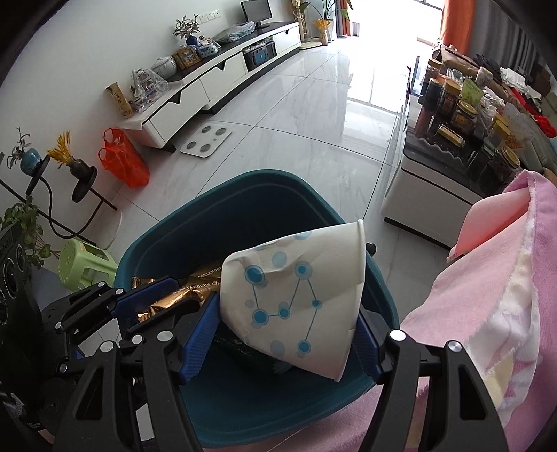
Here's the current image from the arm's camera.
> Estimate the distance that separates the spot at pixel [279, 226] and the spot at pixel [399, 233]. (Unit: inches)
I'd say 30.0 in.
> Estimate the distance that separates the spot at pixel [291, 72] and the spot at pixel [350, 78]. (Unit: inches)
I'd say 21.0 in.
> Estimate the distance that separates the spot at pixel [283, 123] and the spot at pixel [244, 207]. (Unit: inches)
I'd say 48.1 in.
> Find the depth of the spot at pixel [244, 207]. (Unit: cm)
The spot at pixel [244, 207] sits about 18.8 cm away.
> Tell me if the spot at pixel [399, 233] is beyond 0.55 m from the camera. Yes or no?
Yes.
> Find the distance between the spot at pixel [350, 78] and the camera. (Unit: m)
It's about 1.387 m away.
